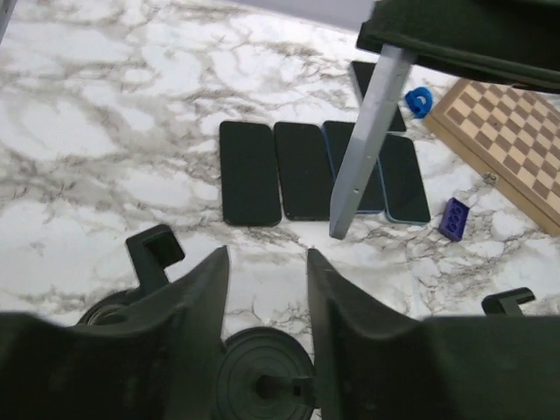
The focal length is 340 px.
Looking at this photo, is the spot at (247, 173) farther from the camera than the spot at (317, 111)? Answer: no
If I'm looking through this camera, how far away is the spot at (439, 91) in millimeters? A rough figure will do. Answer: 635 mm
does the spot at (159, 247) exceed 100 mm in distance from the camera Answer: yes
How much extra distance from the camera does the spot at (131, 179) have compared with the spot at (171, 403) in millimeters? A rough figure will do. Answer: 317 mm
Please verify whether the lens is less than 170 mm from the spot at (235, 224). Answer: no
